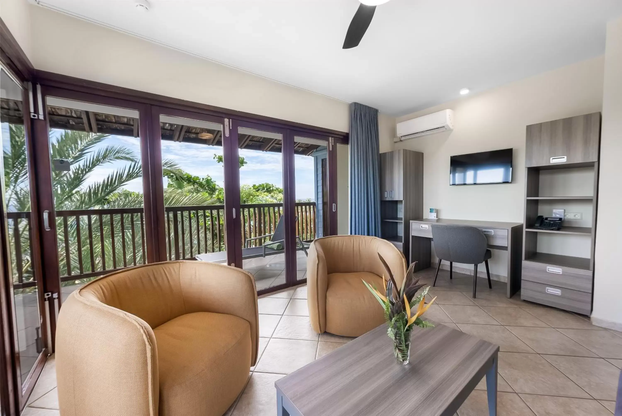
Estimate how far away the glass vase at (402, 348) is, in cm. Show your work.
Opposite edges: (402, 331), (402, 364)
Actual size across the line of sight: about 14.7 cm
Size in pixels = 364 - 331 = 33 px
Focal length: about 240 px
Depth = focal length * actual size / size in pixels = 240 * 14.7 / 33 = 106.9 cm
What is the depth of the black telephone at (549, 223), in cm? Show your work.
Opposite edges: (535, 221), (562, 224)
Actual size across the line of sight: about 28.2 cm
Size in pixels = sqrt((562 - 535)^2 + (224 - 221)^2) = 27 px
Depth = focal length * actual size / size in pixels = 240 * 28.2 / 27 = 250.7 cm
